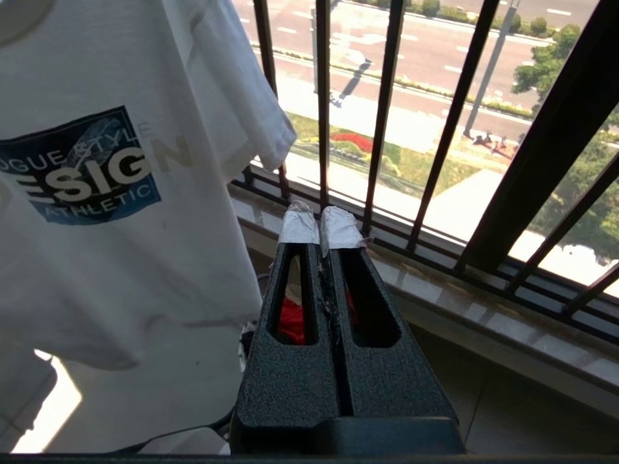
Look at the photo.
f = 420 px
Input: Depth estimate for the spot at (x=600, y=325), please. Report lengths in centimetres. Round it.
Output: 99cm
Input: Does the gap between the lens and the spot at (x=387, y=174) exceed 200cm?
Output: Nope
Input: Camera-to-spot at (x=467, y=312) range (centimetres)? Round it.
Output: 110cm
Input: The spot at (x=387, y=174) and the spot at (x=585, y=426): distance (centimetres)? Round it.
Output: 88cm
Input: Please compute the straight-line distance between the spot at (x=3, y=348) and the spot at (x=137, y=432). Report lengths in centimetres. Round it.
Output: 57cm
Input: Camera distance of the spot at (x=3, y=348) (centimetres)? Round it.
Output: 130cm
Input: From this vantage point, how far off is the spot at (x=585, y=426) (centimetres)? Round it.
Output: 116cm
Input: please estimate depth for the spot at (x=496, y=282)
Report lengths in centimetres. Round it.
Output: 108cm
